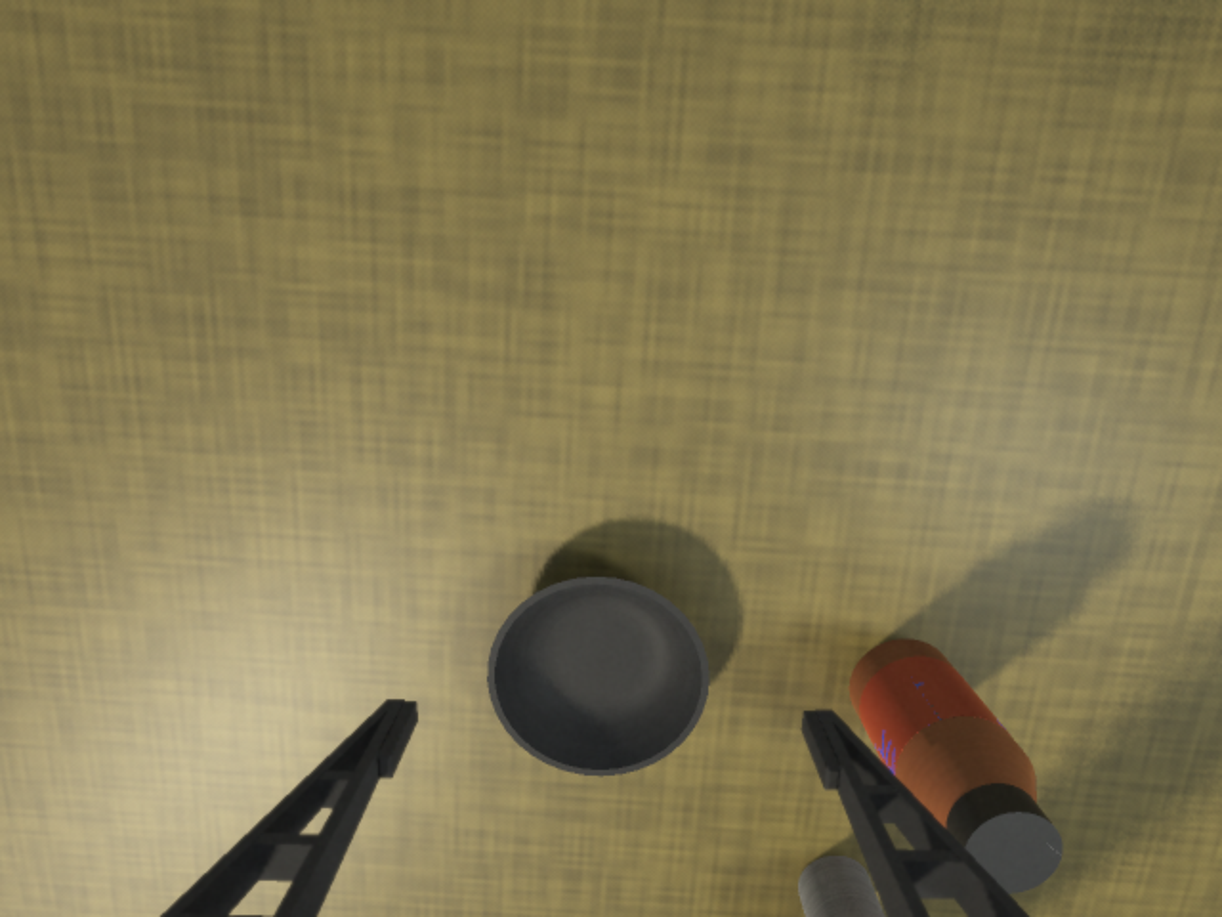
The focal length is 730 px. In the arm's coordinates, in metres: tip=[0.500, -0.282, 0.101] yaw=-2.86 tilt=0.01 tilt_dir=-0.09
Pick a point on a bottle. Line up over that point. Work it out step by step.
Bottle: pixel (955, 759)
Where the gripper would land: (619, 458)
Offset right in the picture ≈ 0.115 m
Offset up in the picture ≈ -0.082 m
Picture right, in the arm's axes = (cos(yaw), sin(yaw)) = (cos(-2.86), sin(-2.86)) = (-0.961, -0.278)
Picture up, in the arm's axes = (-sin(yaw), cos(yaw)) = (0.278, -0.961)
Move = offset right × picture right + offset up × picture up = 0.115 × (-0.961, -0.278) + (-0.082) × (0.278, -0.961) = (-0.133, 0.047) m
Target = tip + move = (0.500, -0.282) + (-0.133, 0.047) = (0.367, -0.235) m
Distance to move = √((-0.133)² + 0.047²) = 0.141 m
Already lined up (within 0.02 m)? 0.141 ≥ 0.02, so no
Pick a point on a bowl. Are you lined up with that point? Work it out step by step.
Bowl: pixel (598, 677)
Where the gripper would land: (619, 458)
Offset right in the picture ≈ -0.006 m
Offset up in the picture ≈ -0.096 m
Picture right, in the arm's axes = (cos(yaw), sin(yaw)) = (cos(-2.86), sin(-2.86)) = (-0.961, -0.278)
Picture up, in the arm's axes = (-sin(yaw), cos(yaw)) = (0.278, -0.961)
Move = offset right × picture right + offset up × picture up = -0.006 × (-0.961, -0.278) + (-0.096) × (0.278, -0.961) = (-0.021, 0.094) m
Target = tip + move = (0.500, -0.282) + (-0.021, 0.094) = (0.479, -0.188) m
Distance to move = √((-0.021)² + 0.094²) = 0.096 m
Lined up (within 0.02 m)? 0.096 ≥ 0.02, so no
